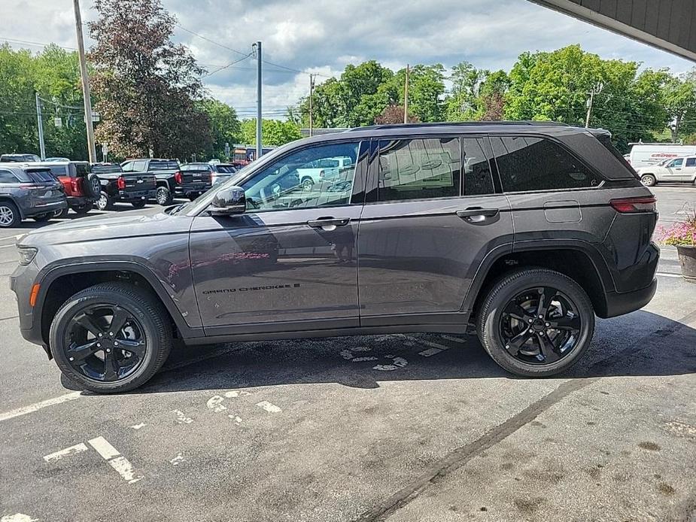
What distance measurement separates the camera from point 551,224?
3.63 m

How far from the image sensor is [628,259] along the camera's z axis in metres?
3.75

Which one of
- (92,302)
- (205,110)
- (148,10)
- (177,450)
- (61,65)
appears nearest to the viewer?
(177,450)

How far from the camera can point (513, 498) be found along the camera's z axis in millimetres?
2451

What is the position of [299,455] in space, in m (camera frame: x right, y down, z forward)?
(-0.27, 1.11, 2.84)

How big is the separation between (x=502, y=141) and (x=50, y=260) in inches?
133

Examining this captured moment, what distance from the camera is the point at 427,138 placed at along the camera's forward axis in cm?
372

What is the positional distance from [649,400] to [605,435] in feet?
2.33

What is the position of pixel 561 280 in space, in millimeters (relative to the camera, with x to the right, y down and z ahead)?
(1603, 144, 3734)

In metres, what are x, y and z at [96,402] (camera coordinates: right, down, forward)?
(-1.80, 1.01, 3.56)

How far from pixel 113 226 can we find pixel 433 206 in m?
2.32

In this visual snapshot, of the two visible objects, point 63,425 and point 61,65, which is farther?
point 61,65

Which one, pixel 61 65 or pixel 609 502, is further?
pixel 61 65

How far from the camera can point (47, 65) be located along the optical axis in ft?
198

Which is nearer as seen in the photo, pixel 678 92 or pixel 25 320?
pixel 25 320

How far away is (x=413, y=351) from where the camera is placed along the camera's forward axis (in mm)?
4438

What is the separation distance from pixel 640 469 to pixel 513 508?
835 mm

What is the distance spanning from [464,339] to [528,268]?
3.98 ft

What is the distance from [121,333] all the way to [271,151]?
1756 mm

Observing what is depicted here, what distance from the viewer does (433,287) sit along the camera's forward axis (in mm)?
3684

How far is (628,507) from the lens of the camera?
2369 mm

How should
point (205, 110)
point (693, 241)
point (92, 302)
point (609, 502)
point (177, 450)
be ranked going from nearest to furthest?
point (609, 502) → point (177, 450) → point (92, 302) → point (693, 241) → point (205, 110)

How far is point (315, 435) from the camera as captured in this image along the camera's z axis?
3.06m
